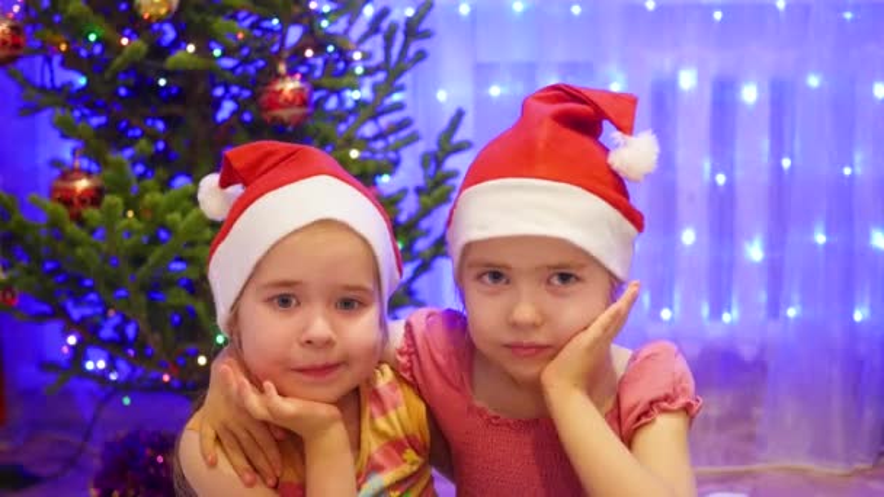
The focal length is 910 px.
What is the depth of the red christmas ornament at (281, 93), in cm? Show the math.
Edge pixels: (283, 61), (283, 125)
Actual span: about 14.9 cm
Apparent span = 125 - 61 = 64 px
Distance = focal length * actual span / apparent span = 910 * 14.9 / 64 = 211.9 cm
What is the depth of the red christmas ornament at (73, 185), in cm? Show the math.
Edge pixels: (76, 150), (78, 221)
Actual span: about 16.2 cm
Apparent span = sqrt((78 - 76)^2 + (221 - 150)^2) = 71 px
Distance = focal length * actual span / apparent span = 910 * 16.2 / 71 = 207.6 cm
